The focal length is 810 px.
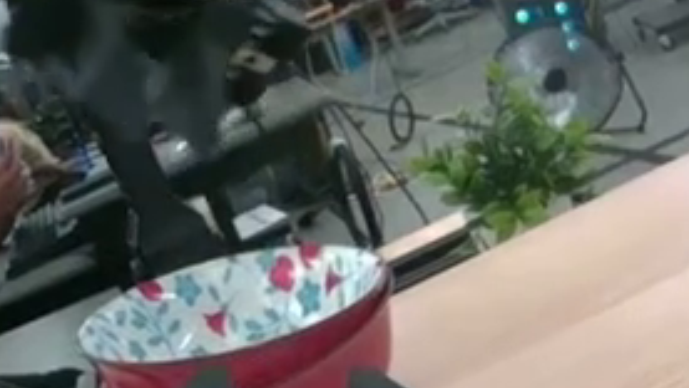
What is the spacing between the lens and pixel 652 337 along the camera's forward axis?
318 millimetres

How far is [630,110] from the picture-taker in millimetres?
3455

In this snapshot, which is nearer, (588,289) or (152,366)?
(152,366)

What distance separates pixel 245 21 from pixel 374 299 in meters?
0.148

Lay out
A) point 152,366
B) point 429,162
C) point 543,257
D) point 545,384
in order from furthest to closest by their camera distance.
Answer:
point 429,162 > point 543,257 > point 545,384 > point 152,366

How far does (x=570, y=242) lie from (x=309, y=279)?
0.151 metres

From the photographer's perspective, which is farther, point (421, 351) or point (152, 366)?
point (421, 351)

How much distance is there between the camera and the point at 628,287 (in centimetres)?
36.2

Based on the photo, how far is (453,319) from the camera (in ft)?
1.267

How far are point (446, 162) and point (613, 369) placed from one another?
0.461m

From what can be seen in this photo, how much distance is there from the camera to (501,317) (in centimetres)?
37.4

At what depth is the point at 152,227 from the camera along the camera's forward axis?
69.8 cm

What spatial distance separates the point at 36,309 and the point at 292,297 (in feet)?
3.201

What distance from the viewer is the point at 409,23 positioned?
3.993m

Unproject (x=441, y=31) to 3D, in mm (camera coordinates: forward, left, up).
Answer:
(3972, -429, 756)

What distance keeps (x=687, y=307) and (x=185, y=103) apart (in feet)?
0.708

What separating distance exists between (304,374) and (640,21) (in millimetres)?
3969

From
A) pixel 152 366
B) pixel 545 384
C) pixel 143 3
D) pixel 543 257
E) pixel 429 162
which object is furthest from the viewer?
pixel 429 162

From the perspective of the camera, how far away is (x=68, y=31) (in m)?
0.320

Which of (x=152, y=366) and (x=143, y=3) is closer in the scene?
(x=152, y=366)

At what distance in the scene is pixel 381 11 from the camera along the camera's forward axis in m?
4.003

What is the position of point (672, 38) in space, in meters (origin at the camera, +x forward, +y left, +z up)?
(3.906, -1.421, 0.676)

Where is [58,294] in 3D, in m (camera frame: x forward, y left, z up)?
(1.199, 0.447, -0.156)
